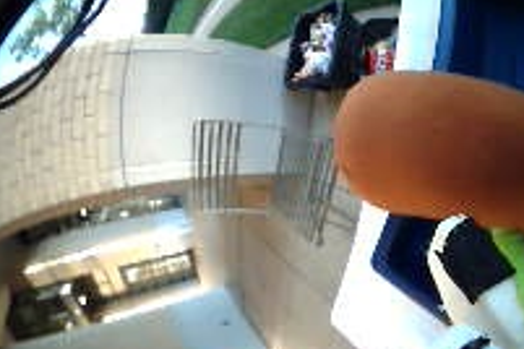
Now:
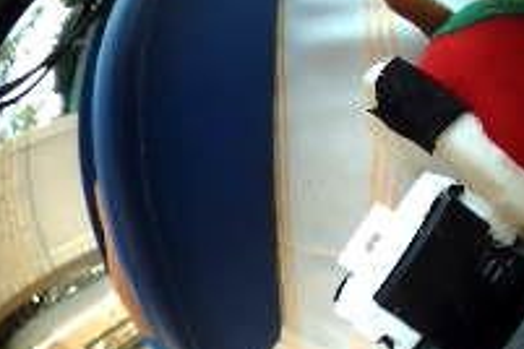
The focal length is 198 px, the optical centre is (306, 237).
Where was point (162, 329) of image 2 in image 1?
moved
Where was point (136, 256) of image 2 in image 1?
moved
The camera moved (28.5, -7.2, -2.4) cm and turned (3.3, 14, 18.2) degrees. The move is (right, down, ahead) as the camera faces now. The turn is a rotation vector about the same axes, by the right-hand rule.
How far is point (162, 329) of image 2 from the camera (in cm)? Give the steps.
In image 1: it moved, so can't triangulate
Depth ≈ 6.0 cm
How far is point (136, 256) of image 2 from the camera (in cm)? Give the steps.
In image 1: it moved, so can't triangulate
Depth ≈ 4.7 cm
